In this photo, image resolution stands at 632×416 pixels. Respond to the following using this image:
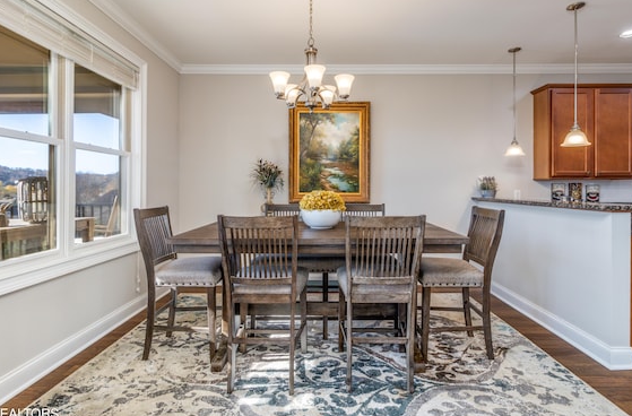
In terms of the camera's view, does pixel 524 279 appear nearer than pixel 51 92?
No

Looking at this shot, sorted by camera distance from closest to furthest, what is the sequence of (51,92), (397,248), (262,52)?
(397,248), (51,92), (262,52)

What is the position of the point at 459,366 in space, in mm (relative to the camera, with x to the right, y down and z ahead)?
(937, 1032, 2336)

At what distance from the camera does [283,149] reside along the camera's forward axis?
4.36m

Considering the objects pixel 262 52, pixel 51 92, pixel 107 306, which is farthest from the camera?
pixel 262 52

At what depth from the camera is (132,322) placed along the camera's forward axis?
3.12m

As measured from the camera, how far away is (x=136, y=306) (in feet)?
11.0

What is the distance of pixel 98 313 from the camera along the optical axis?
286cm

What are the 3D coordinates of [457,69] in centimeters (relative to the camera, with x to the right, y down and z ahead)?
(172, -168, 424)

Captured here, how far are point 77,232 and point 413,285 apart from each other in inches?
97.4

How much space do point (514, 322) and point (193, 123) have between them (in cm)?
403

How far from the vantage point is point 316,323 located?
310 cm

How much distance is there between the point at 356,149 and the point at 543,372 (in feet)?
9.31

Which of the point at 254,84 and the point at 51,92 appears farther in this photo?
the point at 254,84

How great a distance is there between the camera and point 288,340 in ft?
6.74

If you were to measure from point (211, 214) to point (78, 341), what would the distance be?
2.07 metres

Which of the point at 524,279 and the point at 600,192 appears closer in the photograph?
the point at 524,279

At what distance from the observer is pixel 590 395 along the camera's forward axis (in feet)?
6.61

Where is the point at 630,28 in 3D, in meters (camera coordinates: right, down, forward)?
(2.92, -1.67, 3.21)

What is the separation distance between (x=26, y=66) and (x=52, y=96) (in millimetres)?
235

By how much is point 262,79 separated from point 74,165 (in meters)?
2.40

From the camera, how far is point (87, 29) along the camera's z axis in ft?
8.59

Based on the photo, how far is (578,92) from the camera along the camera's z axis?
3.90 metres
